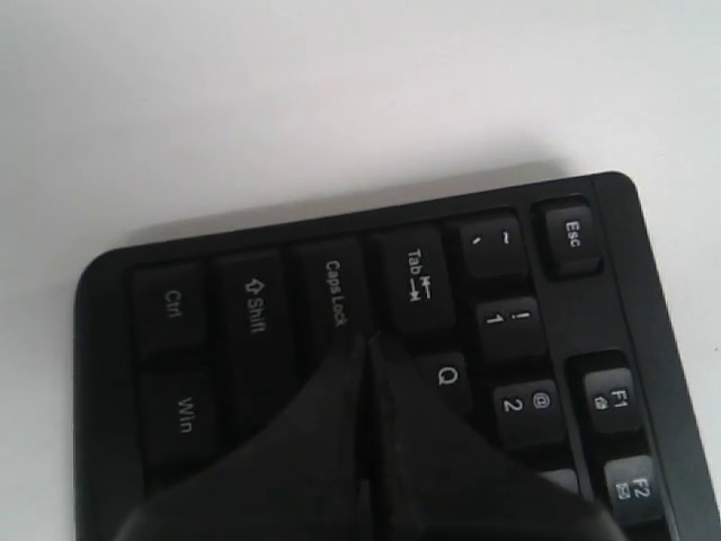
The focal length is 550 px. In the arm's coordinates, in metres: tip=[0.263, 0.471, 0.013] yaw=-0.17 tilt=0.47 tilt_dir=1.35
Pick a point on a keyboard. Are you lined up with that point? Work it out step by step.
Keyboard: at (519, 293)
Spot straight below the gripper: (359, 385)
Gap right in the picture: about 0.036 m
Gap up in the picture: about 0.025 m
Picture right, in the arm's axes = (cos(yaw), sin(yaw)) = (cos(-0.17), sin(-0.17)) = (0.986, -0.169)
Picture up, in the arm's axes = (-sin(yaw), cos(yaw)) = (0.169, 0.986)
Move = gap right * picture right + gap up * picture up = 0.036 * (0.986, -0.169) + 0.025 * (0.169, 0.986) = (0.040, 0.019) m
Target = tip + move = (0.263, 0.471) + (0.040, 0.019) = (0.303, 0.490) m
Distance to move = sqrt(0.040^2 + 0.019^2) = 0.044 m
Lined up (within 0.02 m)? 0.044 >= 0.02, so no
